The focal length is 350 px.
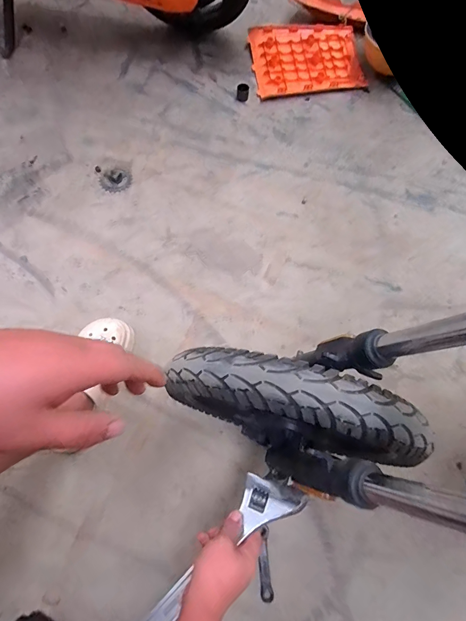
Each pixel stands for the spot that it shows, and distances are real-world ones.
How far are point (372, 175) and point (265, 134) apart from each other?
0.316m

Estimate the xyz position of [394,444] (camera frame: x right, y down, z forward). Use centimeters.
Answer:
(17.7, 14.6, 38.5)

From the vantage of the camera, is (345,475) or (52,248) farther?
(52,248)

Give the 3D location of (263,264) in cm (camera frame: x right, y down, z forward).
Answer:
(7.3, -11.1, 85.0)

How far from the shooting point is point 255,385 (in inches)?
14.77

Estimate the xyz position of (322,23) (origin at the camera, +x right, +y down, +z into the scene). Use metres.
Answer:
(0.283, -0.911, 1.117)

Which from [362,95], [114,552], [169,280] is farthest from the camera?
[362,95]

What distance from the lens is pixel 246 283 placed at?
82.1cm

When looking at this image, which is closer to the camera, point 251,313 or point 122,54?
point 251,313

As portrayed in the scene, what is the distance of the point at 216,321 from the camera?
781 mm

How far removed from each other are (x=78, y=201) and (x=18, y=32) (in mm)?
719

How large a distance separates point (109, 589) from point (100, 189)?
86.5 cm

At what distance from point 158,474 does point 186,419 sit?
4.53 inches

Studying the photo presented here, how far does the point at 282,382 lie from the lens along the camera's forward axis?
1.208 ft

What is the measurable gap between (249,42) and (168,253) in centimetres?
76.0

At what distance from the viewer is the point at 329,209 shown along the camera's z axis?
2.981 ft

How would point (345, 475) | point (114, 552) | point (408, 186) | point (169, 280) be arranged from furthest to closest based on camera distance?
point (408, 186), point (169, 280), point (114, 552), point (345, 475)

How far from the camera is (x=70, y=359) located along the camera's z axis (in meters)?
0.230

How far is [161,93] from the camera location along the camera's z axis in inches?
41.18

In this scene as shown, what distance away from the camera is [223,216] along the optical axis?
2.935 ft

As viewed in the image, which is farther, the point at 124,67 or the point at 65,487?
the point at 124,67

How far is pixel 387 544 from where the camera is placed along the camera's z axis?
672 millimetres

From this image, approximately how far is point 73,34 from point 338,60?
844 mm
